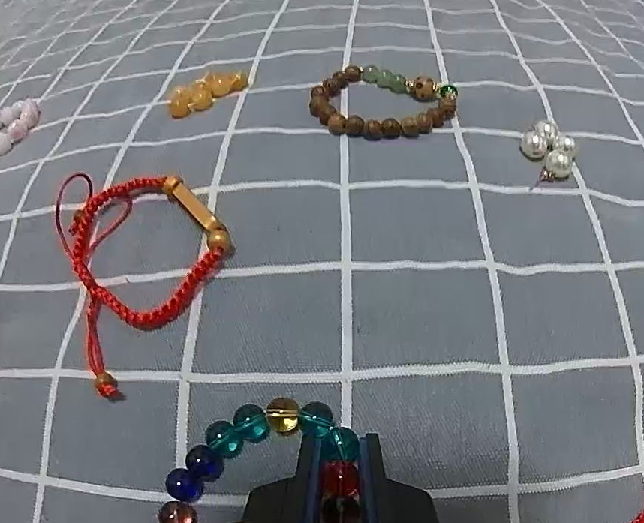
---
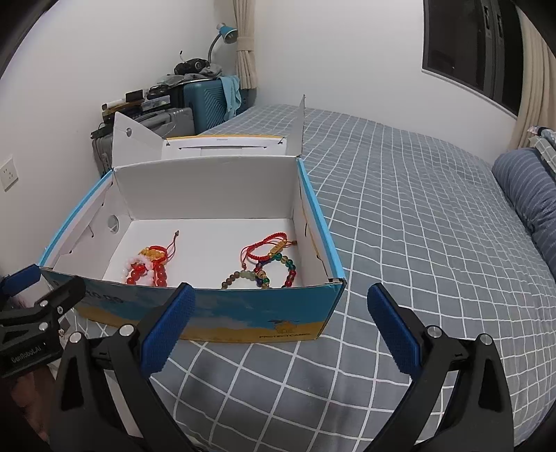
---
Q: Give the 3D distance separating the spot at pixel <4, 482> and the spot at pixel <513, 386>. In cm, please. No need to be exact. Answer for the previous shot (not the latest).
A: 17 cm
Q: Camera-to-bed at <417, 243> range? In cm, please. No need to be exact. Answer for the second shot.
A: 35 cm
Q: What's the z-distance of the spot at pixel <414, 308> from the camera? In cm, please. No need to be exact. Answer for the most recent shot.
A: 24 cm
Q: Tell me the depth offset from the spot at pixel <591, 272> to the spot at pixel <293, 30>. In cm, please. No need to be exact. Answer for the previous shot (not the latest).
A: 12 cm
